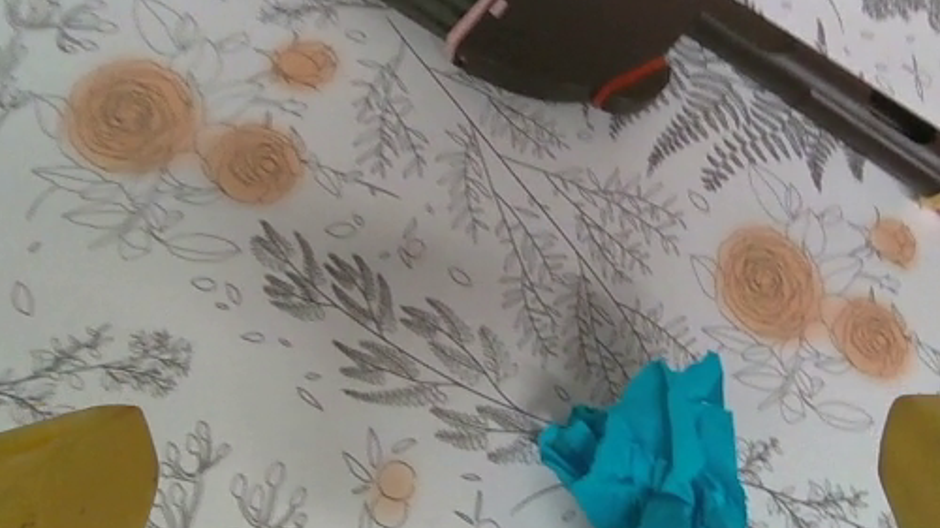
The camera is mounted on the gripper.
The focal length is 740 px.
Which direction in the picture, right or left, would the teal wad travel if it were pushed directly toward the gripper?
left
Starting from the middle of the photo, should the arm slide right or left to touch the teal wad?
right
